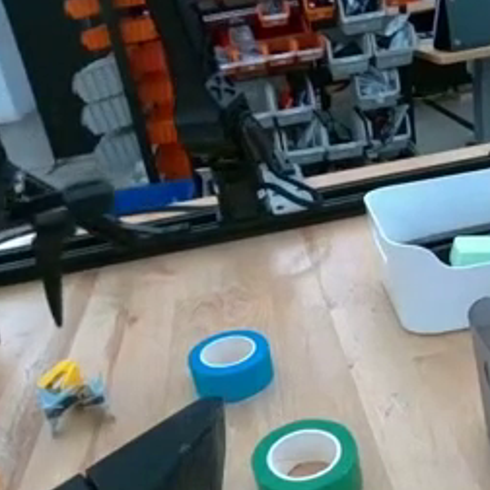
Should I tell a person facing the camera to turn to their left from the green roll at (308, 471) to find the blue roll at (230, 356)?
No
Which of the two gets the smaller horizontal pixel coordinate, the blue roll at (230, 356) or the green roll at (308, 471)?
The blue roll
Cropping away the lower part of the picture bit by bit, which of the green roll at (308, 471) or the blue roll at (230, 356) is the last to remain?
The blue roll
